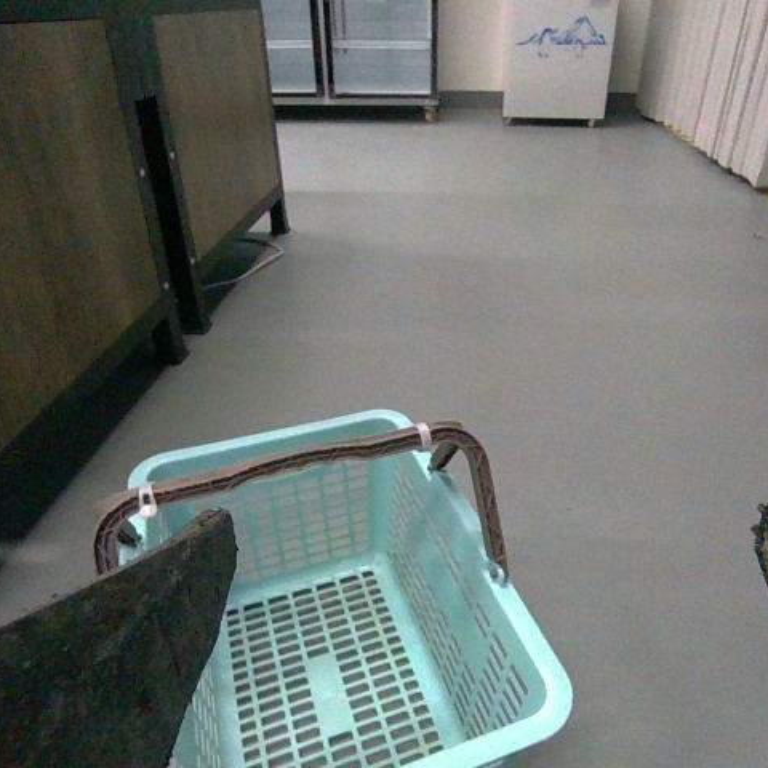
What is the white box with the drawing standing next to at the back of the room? Next to the glass-fronted unit
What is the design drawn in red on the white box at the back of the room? The design on the white box is blue rather than red, and it resembles a mountain.
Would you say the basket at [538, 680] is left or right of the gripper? right
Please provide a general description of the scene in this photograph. The photograph shows an indoor room with a smooth grey floor and a light-coloured container with a handle in the foreground. Dark-framed furniture with wood-toned panels stands along the left side. Glass-fronted units and a white appliance-like box are visible at the back, with a pale, ridged surface on the right.
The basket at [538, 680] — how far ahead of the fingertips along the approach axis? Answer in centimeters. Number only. 19.1
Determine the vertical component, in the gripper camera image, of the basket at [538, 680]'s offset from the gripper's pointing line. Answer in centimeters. 31.1 down
